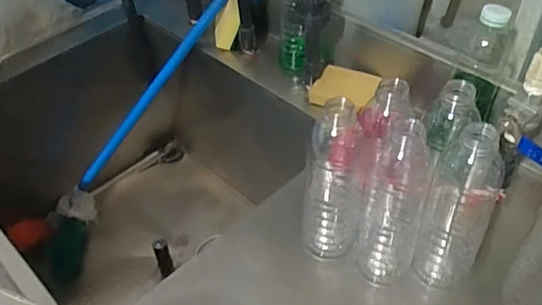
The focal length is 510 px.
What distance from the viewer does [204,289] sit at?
0.532 m

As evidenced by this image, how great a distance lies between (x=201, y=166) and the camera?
1.212 meters

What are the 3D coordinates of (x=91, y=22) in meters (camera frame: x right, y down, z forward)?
(-0.401, -0.291, 1.137)

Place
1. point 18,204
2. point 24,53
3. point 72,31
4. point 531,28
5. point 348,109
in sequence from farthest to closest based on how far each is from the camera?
point 18,204, point 72,31, point 24,53, point 531,28, point 348,109

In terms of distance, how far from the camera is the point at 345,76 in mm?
766

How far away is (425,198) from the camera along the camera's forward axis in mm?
512

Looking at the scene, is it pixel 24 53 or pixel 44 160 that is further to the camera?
pixel 44 160

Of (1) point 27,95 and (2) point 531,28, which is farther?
(1) point 27,95

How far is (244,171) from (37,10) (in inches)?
21.66

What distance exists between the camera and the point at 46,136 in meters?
1.236

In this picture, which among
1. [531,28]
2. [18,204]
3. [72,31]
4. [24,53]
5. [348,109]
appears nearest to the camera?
[348,109]

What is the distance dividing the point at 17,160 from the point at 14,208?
0.453 feet

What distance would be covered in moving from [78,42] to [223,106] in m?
0.364

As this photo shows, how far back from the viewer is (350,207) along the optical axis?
580 millimetres

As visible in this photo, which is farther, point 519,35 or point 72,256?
point 72,256

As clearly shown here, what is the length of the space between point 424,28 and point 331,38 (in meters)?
0.157

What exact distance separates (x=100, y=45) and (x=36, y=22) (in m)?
0.237

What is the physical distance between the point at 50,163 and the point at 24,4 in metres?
0.460

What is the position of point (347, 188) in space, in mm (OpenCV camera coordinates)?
(87, 41, 577)

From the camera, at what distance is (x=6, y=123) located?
1088mm

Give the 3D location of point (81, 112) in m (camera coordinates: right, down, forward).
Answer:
(-0.485, -0.103, 1.302)

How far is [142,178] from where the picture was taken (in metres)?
1.188

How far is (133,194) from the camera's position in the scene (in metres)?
1.169
